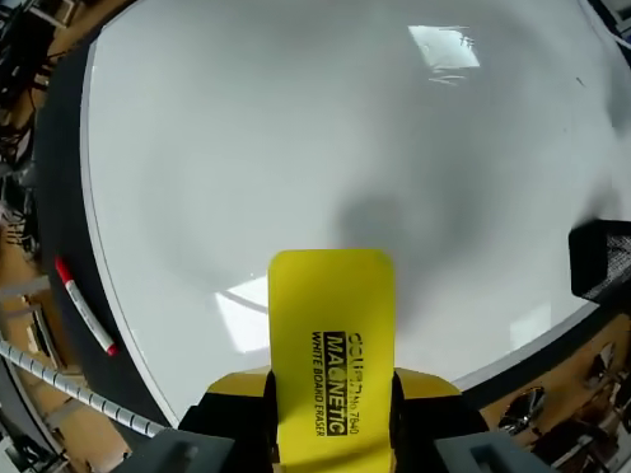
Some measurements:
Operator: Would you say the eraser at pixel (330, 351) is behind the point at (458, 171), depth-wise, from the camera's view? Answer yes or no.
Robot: no
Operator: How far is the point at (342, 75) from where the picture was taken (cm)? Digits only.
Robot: 18.8
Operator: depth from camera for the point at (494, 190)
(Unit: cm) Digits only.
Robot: 18.1
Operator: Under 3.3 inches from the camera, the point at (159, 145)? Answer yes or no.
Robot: no
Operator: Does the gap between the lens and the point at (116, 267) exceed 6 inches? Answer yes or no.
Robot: yes
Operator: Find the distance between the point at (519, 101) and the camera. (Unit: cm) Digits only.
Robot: 17.3
